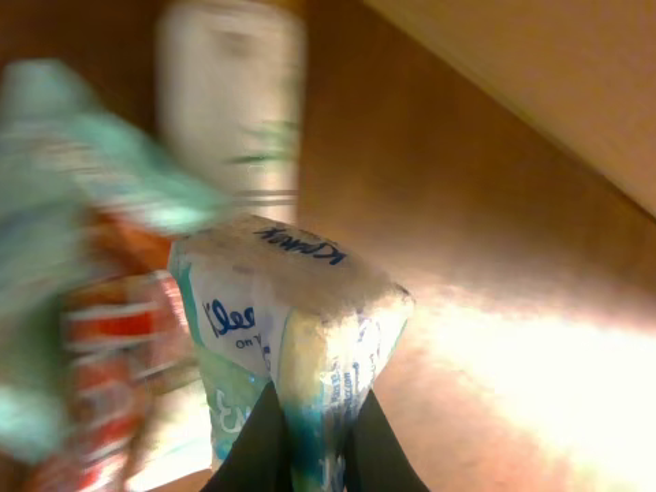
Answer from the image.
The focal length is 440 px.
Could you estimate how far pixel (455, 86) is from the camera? approximately 25.7 cm
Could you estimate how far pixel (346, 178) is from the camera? approximately 23.1 cm
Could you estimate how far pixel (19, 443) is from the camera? approximately 15.2 cm
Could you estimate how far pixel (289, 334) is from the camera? approximately 7.2 cm
